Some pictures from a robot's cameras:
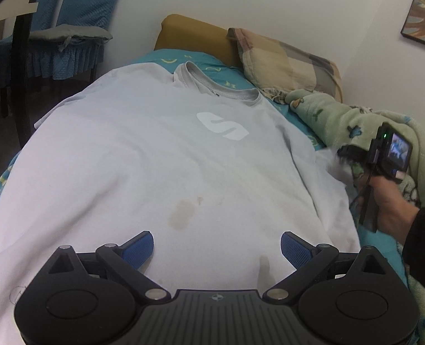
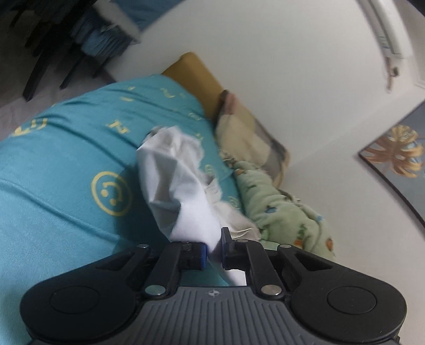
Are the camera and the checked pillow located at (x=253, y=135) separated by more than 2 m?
No.
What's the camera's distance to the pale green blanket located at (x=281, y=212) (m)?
0.692
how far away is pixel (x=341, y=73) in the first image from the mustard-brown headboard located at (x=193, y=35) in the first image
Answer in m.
0.954
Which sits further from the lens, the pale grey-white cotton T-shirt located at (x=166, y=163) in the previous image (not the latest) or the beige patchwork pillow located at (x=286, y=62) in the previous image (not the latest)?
beige patchwork pillow
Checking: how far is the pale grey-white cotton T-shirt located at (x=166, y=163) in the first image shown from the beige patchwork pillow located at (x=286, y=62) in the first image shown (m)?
0.844
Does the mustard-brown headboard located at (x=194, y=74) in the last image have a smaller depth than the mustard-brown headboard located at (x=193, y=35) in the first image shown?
No.
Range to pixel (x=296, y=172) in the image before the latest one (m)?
0.326
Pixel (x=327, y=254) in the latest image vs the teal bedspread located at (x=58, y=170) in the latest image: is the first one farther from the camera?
Yes.
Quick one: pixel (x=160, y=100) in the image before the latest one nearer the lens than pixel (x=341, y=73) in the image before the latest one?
Yes.
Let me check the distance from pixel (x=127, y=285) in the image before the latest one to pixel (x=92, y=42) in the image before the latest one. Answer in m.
1.083
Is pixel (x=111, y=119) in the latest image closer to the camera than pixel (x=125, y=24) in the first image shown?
Yes.
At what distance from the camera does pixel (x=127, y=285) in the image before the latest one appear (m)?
0.064
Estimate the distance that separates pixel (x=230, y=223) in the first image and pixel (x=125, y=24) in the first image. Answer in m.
1.200
